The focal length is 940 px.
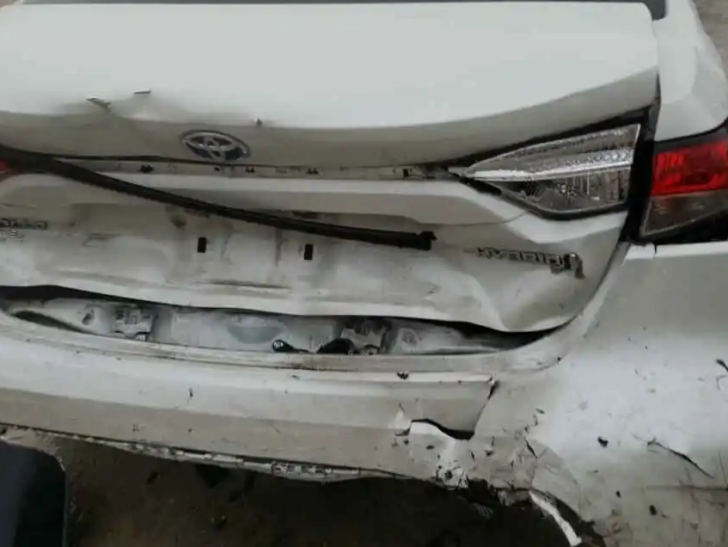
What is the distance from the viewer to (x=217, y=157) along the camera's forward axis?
1631 mm

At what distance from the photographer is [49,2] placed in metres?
2.43

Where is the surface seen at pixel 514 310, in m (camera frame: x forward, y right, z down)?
(1.67, 0.27, 0.07)

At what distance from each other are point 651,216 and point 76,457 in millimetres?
1897

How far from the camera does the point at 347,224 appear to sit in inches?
67.2

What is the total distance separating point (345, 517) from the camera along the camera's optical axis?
99.1 inches

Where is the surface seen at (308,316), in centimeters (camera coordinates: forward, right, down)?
(177, -10, 8)

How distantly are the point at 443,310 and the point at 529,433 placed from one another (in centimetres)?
27

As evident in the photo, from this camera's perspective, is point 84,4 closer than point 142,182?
No

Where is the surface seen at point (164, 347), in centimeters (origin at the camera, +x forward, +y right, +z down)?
(182, -38, 14)

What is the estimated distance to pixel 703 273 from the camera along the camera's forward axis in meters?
1.59

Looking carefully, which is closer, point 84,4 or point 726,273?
point 726,273

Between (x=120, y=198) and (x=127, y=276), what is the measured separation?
0.59 ft

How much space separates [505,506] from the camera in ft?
5.43

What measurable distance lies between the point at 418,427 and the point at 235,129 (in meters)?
0.61

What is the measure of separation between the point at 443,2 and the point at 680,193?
801 millimetres

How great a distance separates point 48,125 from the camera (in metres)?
1.68

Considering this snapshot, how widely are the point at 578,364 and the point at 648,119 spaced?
0.44 m

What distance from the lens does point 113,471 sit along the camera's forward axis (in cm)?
272

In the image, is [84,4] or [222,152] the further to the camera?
[84,4]

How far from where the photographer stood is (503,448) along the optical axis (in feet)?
5.26
